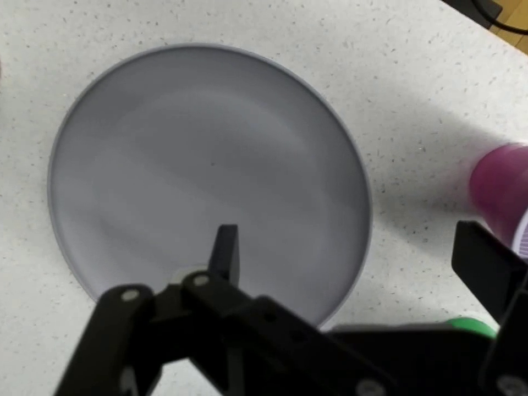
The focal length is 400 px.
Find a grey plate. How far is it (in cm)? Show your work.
Pixel: (202, 143)
Edges: (51, 159), (369, 197)
Apparent size = √((369 − 51)² + (197 − 159)²) = 320 px
Actual size ≈ 25.7 cm
Distance = focal length × actual size / apparent size = 400 × 25.7 / 320 = 32.1 cm
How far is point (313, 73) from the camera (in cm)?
29.3
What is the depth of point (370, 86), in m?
0.290
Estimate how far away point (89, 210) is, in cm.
34.6
